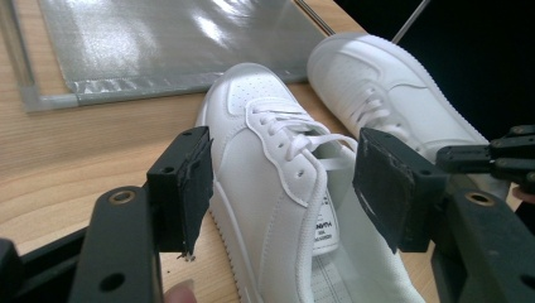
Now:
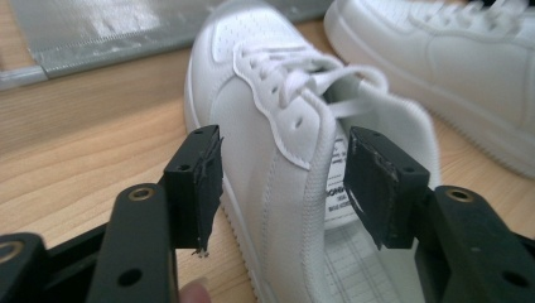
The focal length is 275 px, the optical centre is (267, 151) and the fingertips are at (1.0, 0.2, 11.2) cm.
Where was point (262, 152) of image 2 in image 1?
[269, 191]
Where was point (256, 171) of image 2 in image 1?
[263, 205]
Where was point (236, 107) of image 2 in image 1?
[247, 153]
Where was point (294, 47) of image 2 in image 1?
[293, 112]
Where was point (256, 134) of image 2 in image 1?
[264, 176]
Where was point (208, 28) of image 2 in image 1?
[224, 85]
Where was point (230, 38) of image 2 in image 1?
[242, 96]
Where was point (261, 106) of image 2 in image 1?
[270, 156]
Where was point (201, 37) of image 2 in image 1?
[216, 91]
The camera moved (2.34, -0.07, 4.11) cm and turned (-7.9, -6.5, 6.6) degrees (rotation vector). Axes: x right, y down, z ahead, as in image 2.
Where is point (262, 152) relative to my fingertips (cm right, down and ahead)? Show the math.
In image 1: (269, 191)
Lens distortion: small
Without the rotation = (269, 191) rotated by (7.9, 6.5, -6.6) degrees = (303, 151)
Shift in x = 303 - 262 = 41 px
Pixels from centre = 303 - 267 = 36 px
Depth = (focal length * move right - pixels from centre * move ahead) / shift = (275 * 2.34 - 36 * 4.11) / 41 = (643.5 - 147.96) / 41 = 495.54 / 41 = 12.1 cm
Right of the camera = (x - centre x) * depth / focal length = (262 - 267) * 12.1 / 275 = -0.2 cm
Down from the camera = (y - centre y) * depth / focal length = (152 - 151) * 12.1 / 275 = 0.0 cm
From the fingertips = (right, down, depth) - fingertips = (-0.2, 0.0, 12.1) - (1.0, 0.2, 11.2) = (-1.2, -0.2, 0.9) cm
Between the fingers? maybe
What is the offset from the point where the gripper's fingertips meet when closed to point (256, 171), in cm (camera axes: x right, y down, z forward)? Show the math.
In image 1: (263, 205)
Lens distortion: small
Without the rotation = (263, 205) rotated by (7.9, 6.5, -6.6) degrees = (298, 165)
Shift in x = 298 - 256 = 42 px
Pixels from centre = 298 - 267 = 31 px
Depth = (focal length * move right - pixels from centre * move ahead) / shift = (275 * 2.34 - 31 * 4.11) / 42 = (643.5 - 127.41) / 42 = 516.09 / 42 = 12.3 cm
Right of the camera = (x - centre x) * depth / focal length = (256 - 267) * 12.3 / 275 = -0.5 cm
Down from the camera = (y - centre y) * depth / focal length = (171 - 151) * 12.3 / 275 = 0.9 cm
From the fingertips = (right, down, depth) - fingertips = (-0.5, 0.9, 12.3) - (1.0, 0.2, 11.2) = (-1.5, 0.7, 1.1) cm
Between the fingers? maybe
